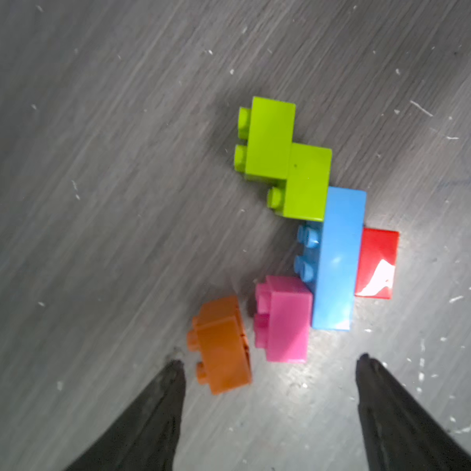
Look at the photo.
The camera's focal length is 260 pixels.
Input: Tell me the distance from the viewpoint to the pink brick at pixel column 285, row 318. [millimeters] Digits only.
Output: 120
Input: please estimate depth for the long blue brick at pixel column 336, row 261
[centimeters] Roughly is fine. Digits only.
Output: 12
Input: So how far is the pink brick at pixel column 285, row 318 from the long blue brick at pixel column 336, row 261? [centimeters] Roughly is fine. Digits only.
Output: 3
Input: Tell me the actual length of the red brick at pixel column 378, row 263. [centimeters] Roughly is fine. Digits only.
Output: 3
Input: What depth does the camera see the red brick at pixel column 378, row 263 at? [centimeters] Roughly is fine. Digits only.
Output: 13
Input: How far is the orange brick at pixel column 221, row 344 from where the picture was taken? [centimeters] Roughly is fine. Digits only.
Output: 12
